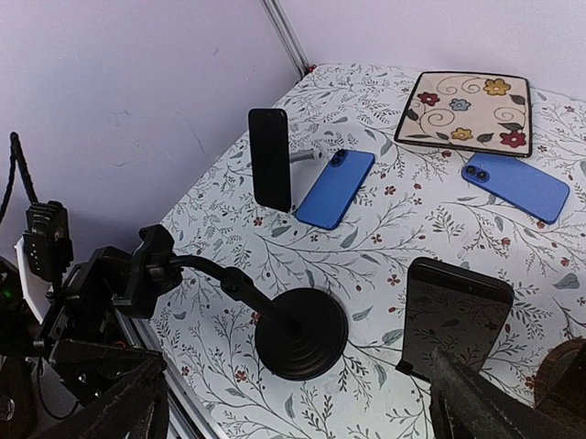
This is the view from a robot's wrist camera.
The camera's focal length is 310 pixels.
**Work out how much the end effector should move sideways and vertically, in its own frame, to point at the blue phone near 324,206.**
Right 4.3 centimetres and down 8.7 centimetres

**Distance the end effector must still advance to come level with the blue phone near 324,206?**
34.6 centimetres

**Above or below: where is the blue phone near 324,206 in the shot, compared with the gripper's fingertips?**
Above

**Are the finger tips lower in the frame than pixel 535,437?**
No

